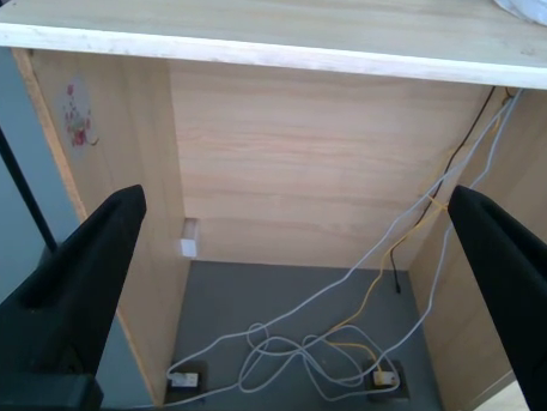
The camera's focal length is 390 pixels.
1. From the camera, how far is the point at (442, 310) in inches?
45.1 in
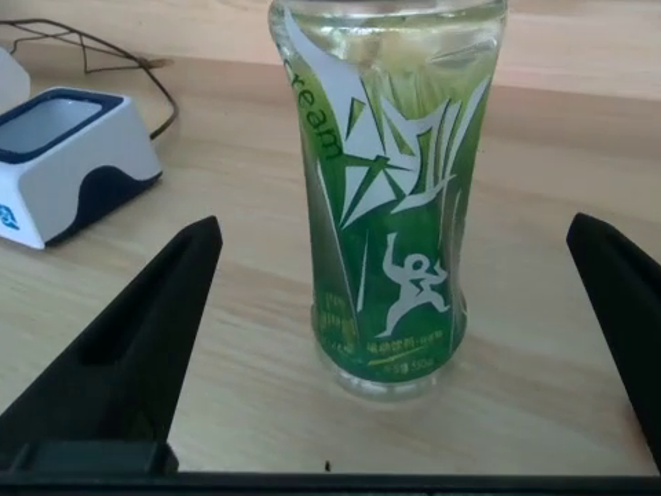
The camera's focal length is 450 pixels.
2. From the camera, how far is the point at (583, 336) in inches?
8.7 in
